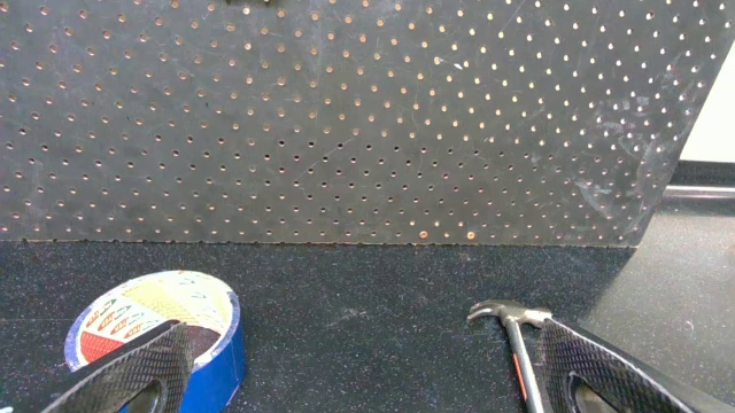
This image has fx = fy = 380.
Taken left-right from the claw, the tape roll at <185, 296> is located 12.6 cm left.
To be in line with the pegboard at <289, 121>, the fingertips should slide 6.9 cm left.
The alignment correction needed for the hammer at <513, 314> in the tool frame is 11.7 cm right and 14.5 cm down.
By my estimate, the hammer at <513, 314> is 30.4 cm from the camera.
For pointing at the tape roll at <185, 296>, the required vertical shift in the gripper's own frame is down.
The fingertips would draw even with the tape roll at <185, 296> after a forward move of 12.3 cm.
